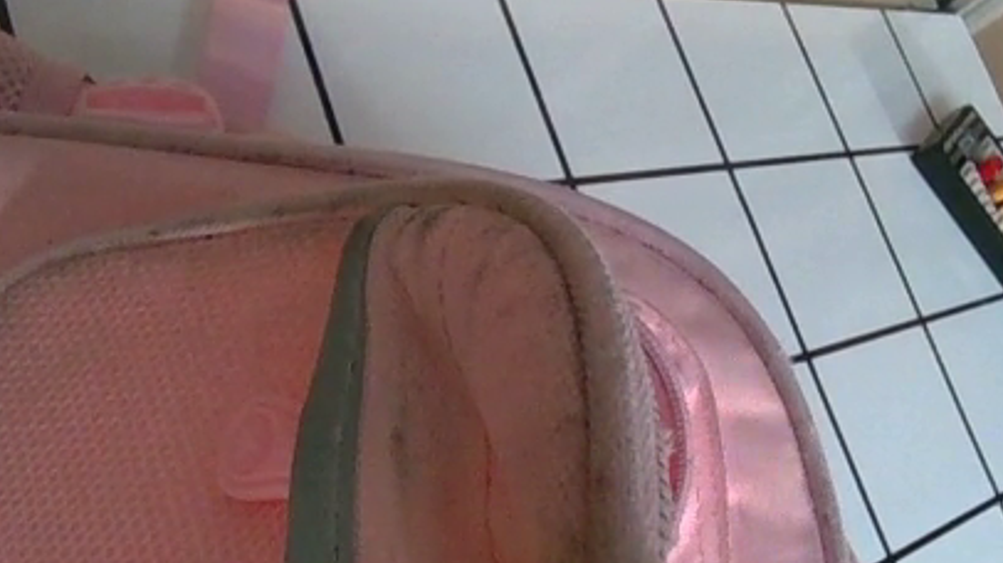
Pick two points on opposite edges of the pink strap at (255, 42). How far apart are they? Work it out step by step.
Physical size ≈ 2.6 cm
Edge pixels: (208, 32), (283, 48)
Apparent size = √((283 − 208)² + (48 − 32)²) = 77 px
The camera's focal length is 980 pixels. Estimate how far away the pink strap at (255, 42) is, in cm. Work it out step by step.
Depth = focal length × physical size / apparent size = 980 × 2.6 / 77 = 33.1 cm
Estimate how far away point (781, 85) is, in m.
0.53
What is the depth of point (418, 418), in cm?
13.9
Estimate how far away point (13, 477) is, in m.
0.20
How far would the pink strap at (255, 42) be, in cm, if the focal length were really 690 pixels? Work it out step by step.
Depth = focal length × physical size / apparent size = 690 × 2.6 / 77 = 23.3 cm
